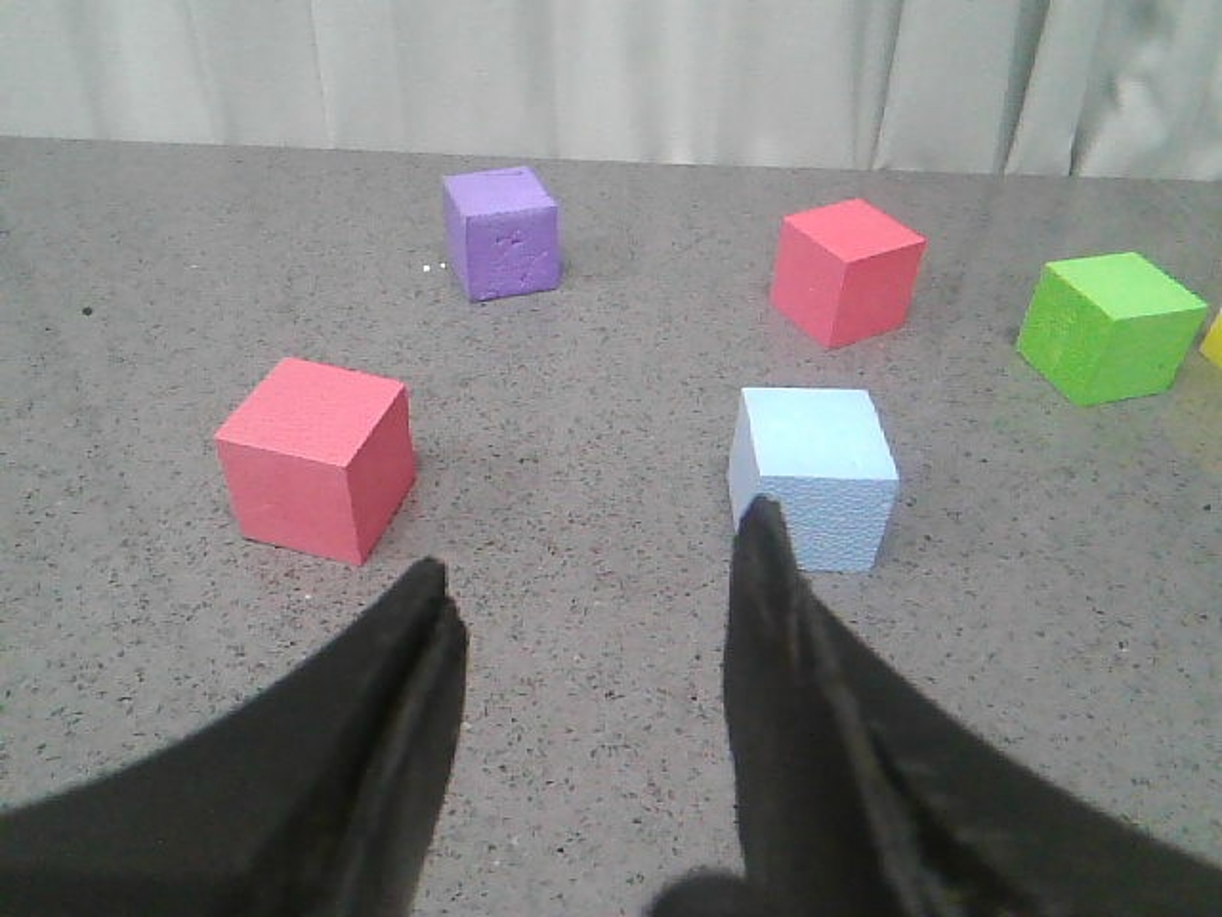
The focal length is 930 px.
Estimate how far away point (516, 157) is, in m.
0.77
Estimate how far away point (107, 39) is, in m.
0.72
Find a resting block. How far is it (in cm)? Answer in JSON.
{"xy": [316, 453], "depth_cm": 38.8}
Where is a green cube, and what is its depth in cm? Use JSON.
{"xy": [1110, 329], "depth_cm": 50.0}
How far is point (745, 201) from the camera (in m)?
0.72
